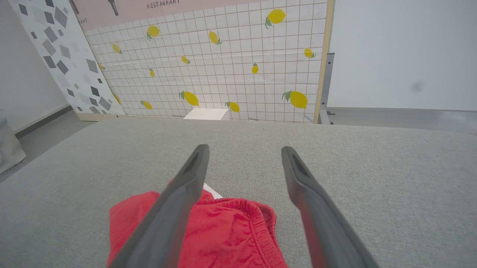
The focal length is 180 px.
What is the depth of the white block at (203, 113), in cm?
101.0
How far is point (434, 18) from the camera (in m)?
0.720
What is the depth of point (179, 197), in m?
0.073
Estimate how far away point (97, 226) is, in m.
0.260
